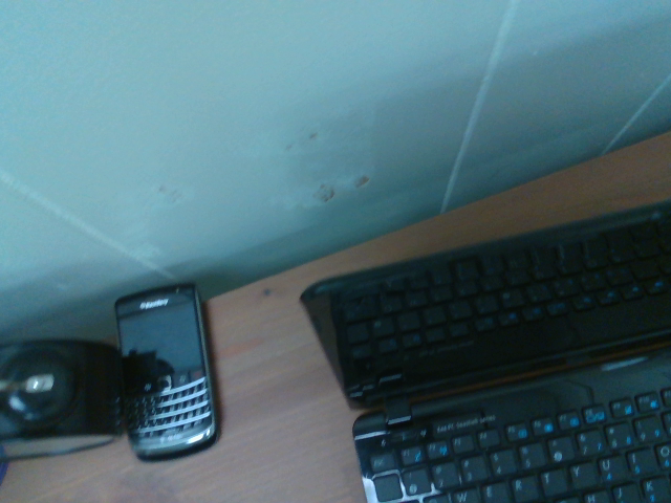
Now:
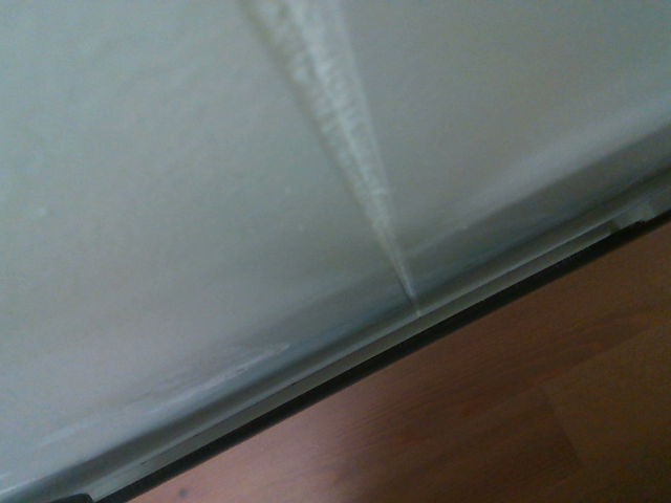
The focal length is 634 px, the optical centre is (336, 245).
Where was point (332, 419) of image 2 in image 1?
[388, 246]
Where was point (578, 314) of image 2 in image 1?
[580, 194]
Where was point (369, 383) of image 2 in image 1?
[419, 225]
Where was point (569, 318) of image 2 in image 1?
[574, 195]
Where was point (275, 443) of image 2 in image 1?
[342, 258]
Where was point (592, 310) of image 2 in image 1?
[591, 192]
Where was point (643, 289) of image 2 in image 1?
[629, 182]
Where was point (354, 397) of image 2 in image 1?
[406, 233]
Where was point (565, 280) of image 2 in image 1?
[574, 169]
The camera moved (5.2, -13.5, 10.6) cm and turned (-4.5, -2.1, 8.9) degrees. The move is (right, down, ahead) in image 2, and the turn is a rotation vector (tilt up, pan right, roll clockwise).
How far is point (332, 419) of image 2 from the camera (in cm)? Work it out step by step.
Same point in image 1: (388, 246)
Lens distortion: small
Corrected for the turn = (388, 246) rotated by (4.5, 2.1, -8.9) degrees = (407, 186)
Shift in y = 186 - 419 = -233 px
Pixels from centre = 186 - 245 = -59 px
Depth = (focal length * move down - pixels from centre * move ahead) / shift = (634 * (-13.5) - (-59) * 10.6) / (-233) = (-8559 - (-625.4)) / (-233) = -7933.6 / (-233) = 34.0 cm
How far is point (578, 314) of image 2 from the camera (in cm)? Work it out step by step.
Same point in image 1: (580, 194)
Lens distortion: small
Corrected for the turn = (580, 194) rotated by (4.5, 2.1, -8.9) degrees = (595, 102)
Shift in y = 102 - 314 = -212 px
Pixels from centre = 102 - 245 = -143 px
Depth = (focal length * move down - pixels from centre * move ahead) / shift = (634 * (-13.5) - (-143) * 10.6) / (-212) = (-8559 - (-1515.8)) / (-212) = -7043.2 / (-212) = 33.2 cm
